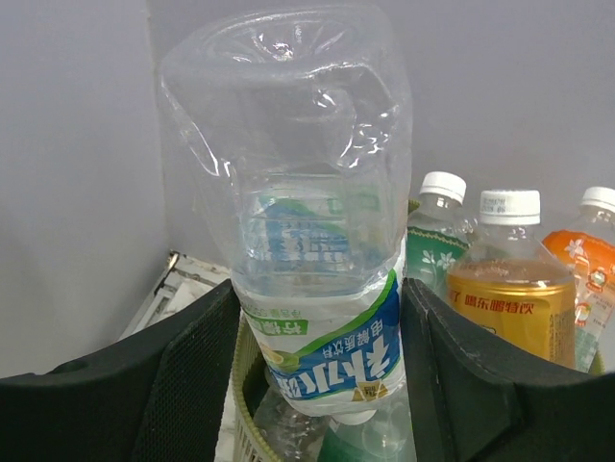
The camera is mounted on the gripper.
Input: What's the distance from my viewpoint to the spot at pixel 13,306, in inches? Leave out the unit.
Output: 13.8
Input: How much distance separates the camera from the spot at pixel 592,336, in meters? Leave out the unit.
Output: 0.269
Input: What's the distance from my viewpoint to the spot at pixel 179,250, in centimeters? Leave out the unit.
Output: 64.4
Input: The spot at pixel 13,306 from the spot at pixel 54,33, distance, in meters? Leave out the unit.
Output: 0.213
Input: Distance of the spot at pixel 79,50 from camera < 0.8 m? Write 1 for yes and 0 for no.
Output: 1
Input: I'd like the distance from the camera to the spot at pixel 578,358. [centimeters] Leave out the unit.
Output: 26.6
